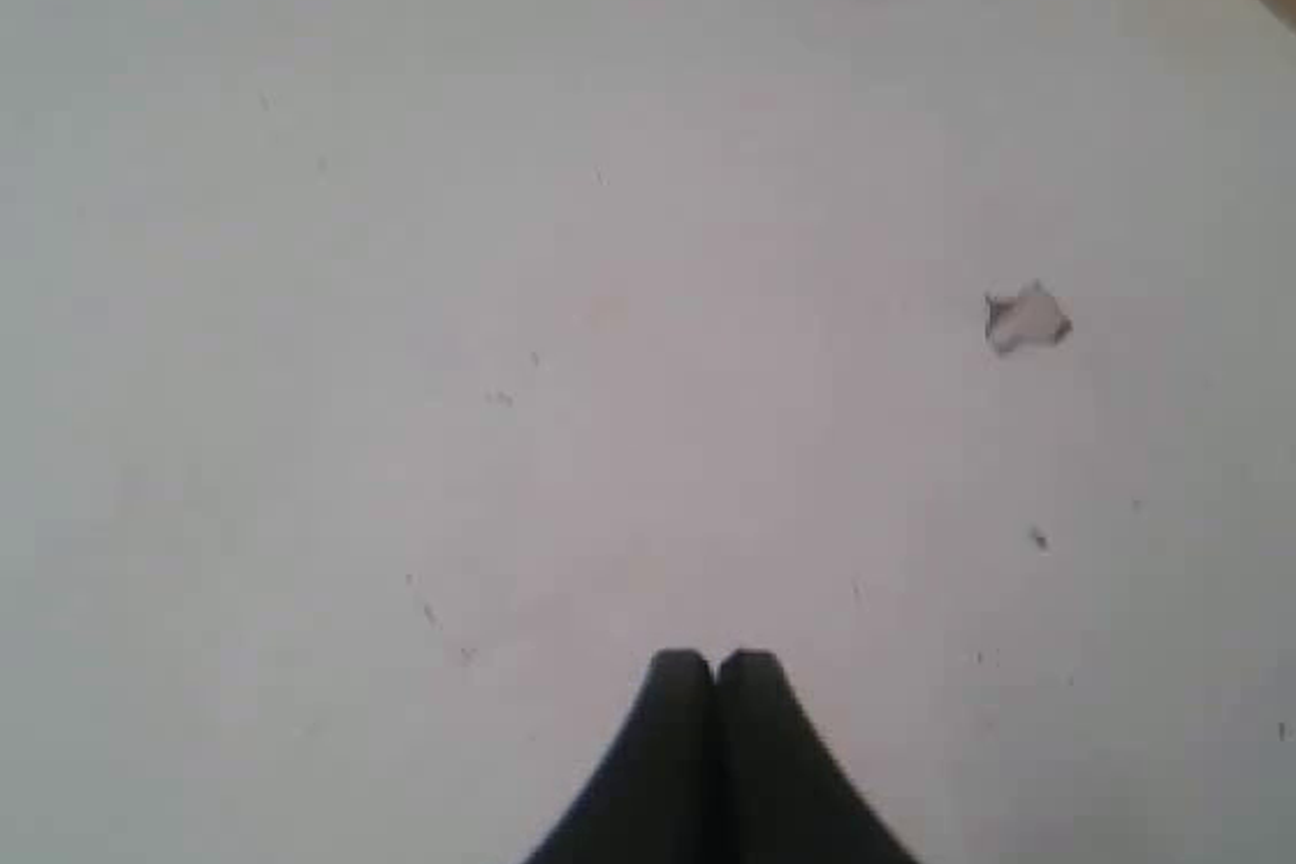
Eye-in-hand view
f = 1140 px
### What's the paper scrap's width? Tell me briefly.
Best guess: 1.9 cm.

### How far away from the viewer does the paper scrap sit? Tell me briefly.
Estimated at 28.0 cm.

